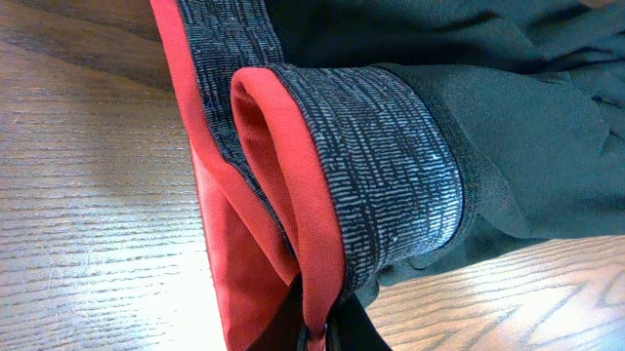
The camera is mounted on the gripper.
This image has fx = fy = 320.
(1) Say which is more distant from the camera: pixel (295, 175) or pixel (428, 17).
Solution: pixel (428, 17)
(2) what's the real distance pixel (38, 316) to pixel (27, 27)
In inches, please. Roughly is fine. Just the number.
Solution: 5
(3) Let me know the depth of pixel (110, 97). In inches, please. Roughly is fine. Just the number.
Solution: 5
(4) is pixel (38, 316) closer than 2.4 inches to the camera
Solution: no
